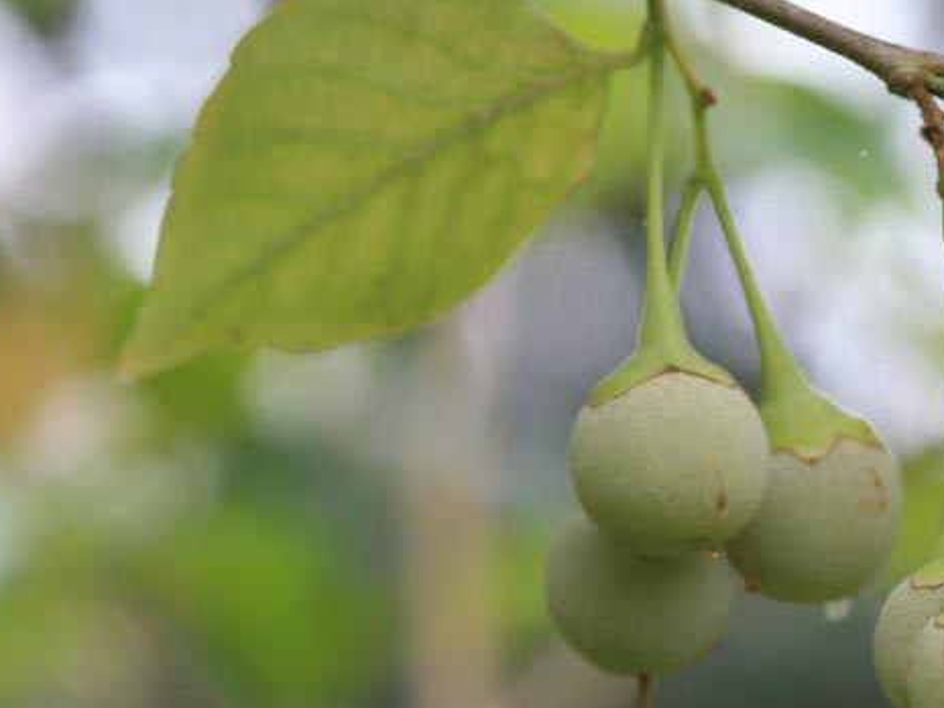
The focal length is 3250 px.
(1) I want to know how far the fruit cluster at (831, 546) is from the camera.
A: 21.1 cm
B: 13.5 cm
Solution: A
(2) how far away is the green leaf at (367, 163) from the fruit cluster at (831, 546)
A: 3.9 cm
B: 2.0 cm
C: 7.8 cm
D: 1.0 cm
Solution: A
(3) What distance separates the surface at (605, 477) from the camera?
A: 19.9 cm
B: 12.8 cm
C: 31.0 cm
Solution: A
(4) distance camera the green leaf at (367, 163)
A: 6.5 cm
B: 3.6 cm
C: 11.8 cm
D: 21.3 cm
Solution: D
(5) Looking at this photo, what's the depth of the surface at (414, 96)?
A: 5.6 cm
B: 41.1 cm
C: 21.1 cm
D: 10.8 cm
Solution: C
